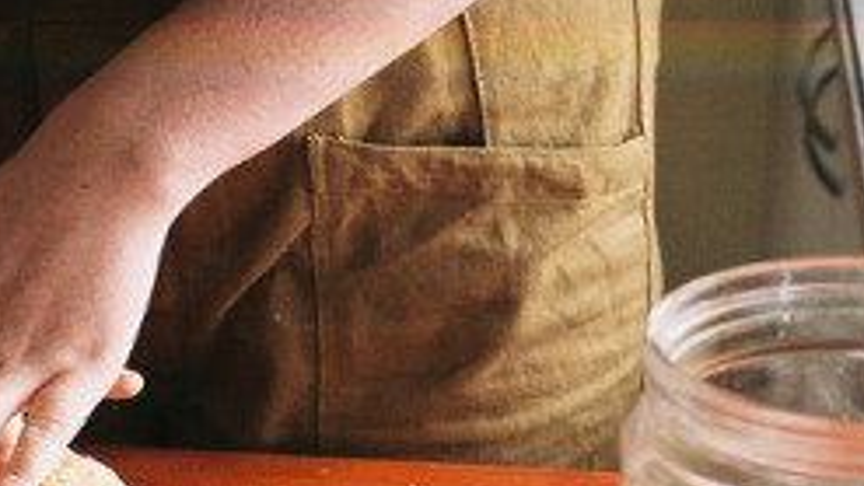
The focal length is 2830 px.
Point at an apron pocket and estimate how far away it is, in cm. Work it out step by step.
Position in the image: (480, 298)
Opposite edges: (320, 309), (652, 284)
Size in the image = sqrt((652 - 320)**2 + (309 - 284)**2) = 333 px
True size ~ 16.3 cm
Depth = focal length * true size / size in the image = 2830 * 16.3 / 333 = 138.5 cm
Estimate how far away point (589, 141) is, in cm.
138.4
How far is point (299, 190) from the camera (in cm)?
134.5
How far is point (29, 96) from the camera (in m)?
1.364
